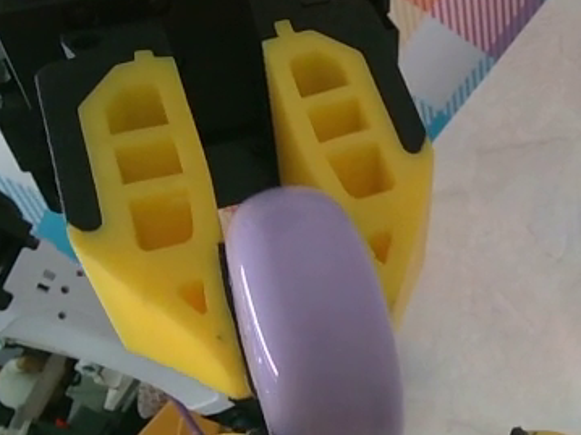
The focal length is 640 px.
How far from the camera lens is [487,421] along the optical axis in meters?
0.452

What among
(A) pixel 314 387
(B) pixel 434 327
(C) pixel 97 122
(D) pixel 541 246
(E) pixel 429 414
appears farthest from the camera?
(B) pixel 434 327

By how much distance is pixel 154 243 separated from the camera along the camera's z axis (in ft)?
0.395

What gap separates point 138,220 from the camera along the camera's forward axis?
11.7cm

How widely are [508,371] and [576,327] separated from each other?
0.217ft

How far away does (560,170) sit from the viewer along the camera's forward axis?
493 millimetres

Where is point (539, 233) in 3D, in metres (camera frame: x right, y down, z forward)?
(0.198, 0.013, 0.485)

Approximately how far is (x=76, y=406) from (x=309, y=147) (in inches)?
157.61

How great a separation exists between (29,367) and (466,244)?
3.470m

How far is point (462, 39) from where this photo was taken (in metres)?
0.712

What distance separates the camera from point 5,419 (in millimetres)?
3466

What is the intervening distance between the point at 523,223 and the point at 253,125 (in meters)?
0.394

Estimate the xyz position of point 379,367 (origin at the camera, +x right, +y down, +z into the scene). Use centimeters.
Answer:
(1.2, 2.1, 8.6)

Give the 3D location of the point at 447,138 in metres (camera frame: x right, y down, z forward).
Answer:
(0.174, -0.088, 0.690)

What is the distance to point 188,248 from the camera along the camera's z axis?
0.113 metres

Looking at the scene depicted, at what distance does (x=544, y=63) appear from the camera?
0.578 metres

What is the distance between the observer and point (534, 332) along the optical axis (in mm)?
446

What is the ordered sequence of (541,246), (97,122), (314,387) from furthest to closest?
(541,246) → (97,122) → (314,387)

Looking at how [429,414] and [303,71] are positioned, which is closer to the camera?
[303,71]

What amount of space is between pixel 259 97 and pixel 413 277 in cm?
7.0

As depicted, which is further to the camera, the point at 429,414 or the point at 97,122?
the point at 429,414

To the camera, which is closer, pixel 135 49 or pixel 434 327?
pixel 135 49

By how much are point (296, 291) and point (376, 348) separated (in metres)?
0.013
